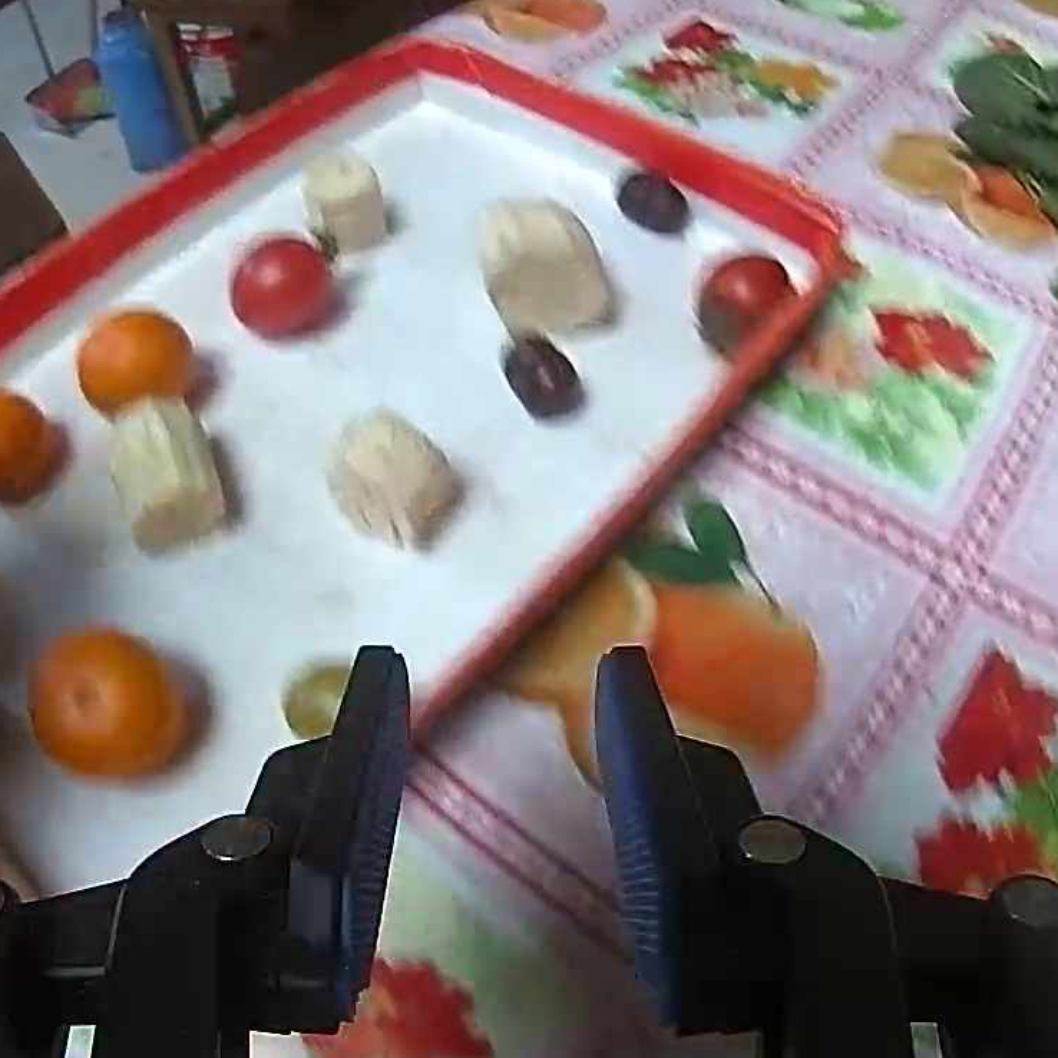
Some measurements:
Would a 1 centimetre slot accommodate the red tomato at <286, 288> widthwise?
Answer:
No
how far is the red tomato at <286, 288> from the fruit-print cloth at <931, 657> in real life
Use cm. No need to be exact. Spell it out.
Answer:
Twenty-one centimetres
